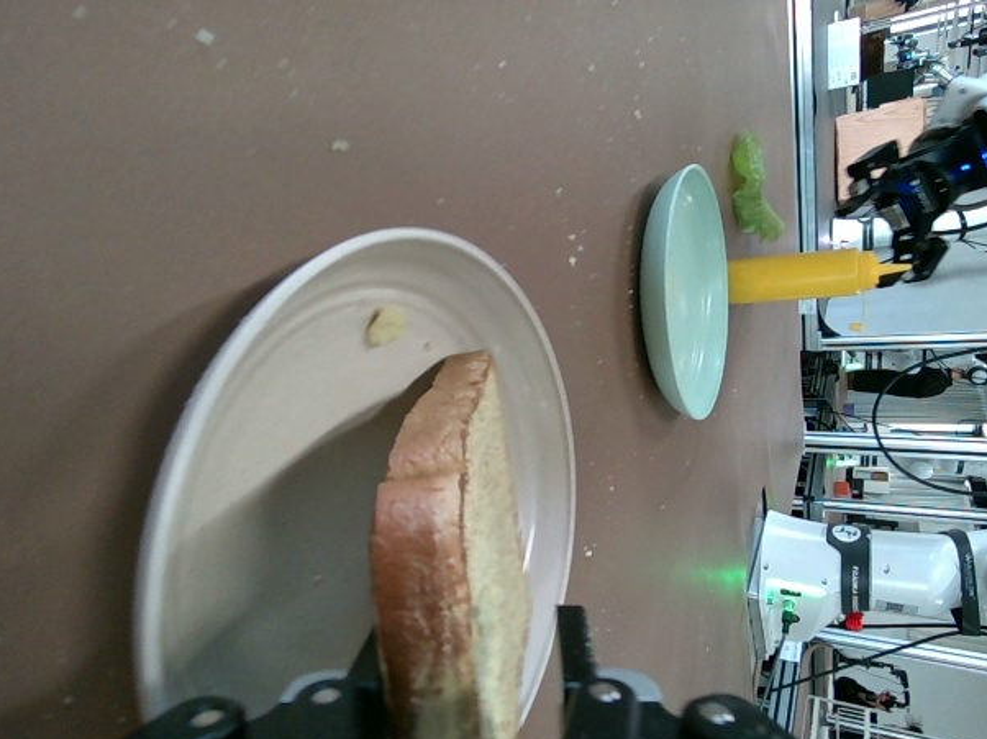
How far would my fingertips travel in a straight line to get to the bread at x=454, y=541 in inches? Round it. Format: JSON
Answer: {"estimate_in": 2}
